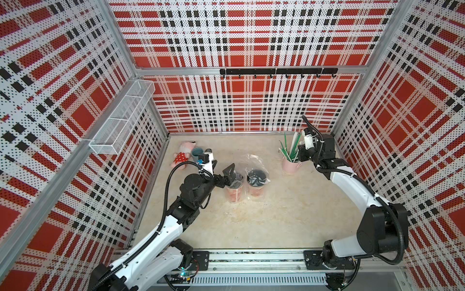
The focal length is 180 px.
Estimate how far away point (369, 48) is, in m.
0.846
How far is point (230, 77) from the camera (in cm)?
96.7
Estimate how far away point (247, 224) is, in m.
0.847
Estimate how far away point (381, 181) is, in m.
0.858
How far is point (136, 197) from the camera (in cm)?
94.3
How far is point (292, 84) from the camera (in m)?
1.003
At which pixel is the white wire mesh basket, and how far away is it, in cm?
(121, 117), 77.5 cm
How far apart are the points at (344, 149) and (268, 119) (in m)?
0.539
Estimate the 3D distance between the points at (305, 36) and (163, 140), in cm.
106.2
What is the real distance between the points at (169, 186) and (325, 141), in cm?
58.0
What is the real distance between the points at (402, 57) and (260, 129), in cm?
80.4
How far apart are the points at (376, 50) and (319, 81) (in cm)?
27.0
